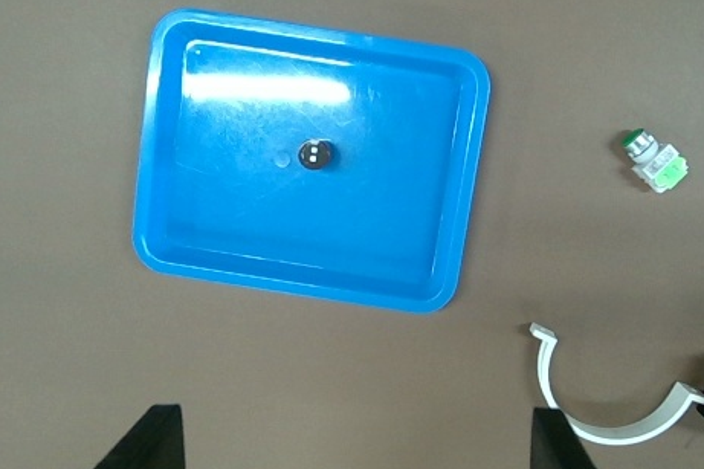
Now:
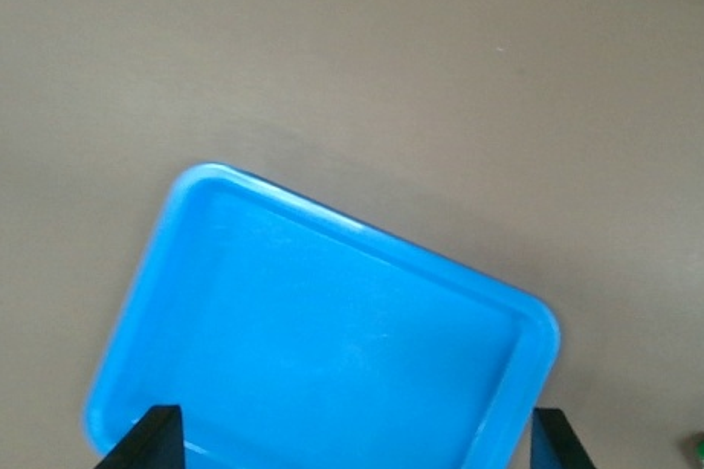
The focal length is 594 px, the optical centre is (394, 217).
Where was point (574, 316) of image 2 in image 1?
[502, 63]
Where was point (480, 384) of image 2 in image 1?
[440, 137]
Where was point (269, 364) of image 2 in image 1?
[270, 167]
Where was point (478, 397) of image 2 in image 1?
[442, 149]
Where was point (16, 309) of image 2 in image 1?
[54, 179]
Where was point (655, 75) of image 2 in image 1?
out of view
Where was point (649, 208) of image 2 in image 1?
out of view
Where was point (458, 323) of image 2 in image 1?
[411, 92]
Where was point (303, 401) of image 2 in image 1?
[304, 189]
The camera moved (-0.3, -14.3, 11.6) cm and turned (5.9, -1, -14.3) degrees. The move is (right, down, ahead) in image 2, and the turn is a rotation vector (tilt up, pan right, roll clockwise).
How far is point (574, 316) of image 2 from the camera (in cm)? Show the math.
Same point in image 1: (502, 63)
Lens distortion: small
Corrected for the turn = (502, 63) rotated by (-5.9, 1, 14.3) degrees = (537, 158)
Shift in y = 158 - 316 = -158 px
Pixels from centre = 158 - 217 = -59 px
Depth = (focal length × move down - pixels from centre × move ahead) / shift = (594 × (-14.3) - (-59) × 11.6) / (-158) = (-8494.2 - (-684.4)) / (-158) = -7809.8 / (-158) = 49.4 cm
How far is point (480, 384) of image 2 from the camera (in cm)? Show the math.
Same point in image 1: (440, 137)
Lens distortion: small
Corrected for the turn = (440, 137) rotated by (-5.9, 1, 14.3) degrees = (461, 213)
Shift in y = 213 - 384 = -171 px
Pixels from centre = 213 - 217 = -4 px
Depth = (focal length × move down - pixels from centre × move ahead) / shift = (594 × (-14.3) - (-4) × 11.6) / (-171) = (-8494.2 - (-46.4)) / (-171) = -8447.8 / (-171) = 49.4 cm
